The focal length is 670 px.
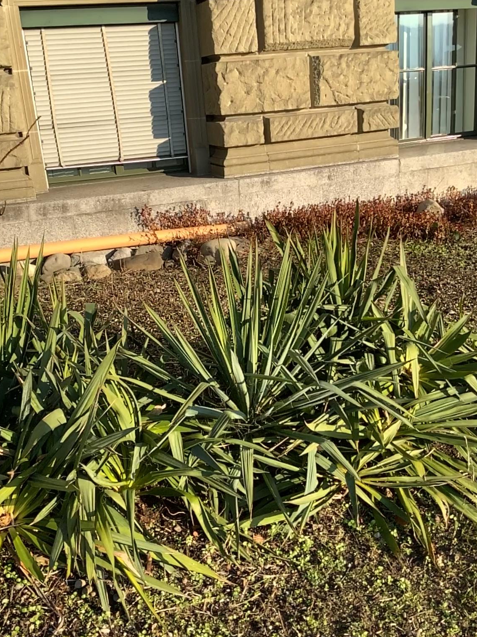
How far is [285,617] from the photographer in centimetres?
190

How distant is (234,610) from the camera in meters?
1.92

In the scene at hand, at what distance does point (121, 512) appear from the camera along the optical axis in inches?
85.4

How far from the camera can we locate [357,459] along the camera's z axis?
7.79ft

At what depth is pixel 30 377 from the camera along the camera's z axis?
7.37ft

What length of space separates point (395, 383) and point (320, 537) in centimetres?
63

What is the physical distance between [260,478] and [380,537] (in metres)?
0.47

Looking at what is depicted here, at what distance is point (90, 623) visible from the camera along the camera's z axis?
1857 millimetres

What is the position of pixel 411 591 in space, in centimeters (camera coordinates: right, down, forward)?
(51, 80, 198)

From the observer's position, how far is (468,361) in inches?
112

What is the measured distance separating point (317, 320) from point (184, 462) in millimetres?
763

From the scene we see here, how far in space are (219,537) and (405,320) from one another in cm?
109

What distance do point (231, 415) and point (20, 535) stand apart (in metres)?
0.75

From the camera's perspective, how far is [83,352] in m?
2.10

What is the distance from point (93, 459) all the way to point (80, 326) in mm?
425

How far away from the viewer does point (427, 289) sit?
4.26 metres

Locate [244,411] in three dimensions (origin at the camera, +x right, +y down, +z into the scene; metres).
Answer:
(0.02, 0.34, 2.41)

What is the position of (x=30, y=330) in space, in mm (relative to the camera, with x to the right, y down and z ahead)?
(-716, 40, 2297)
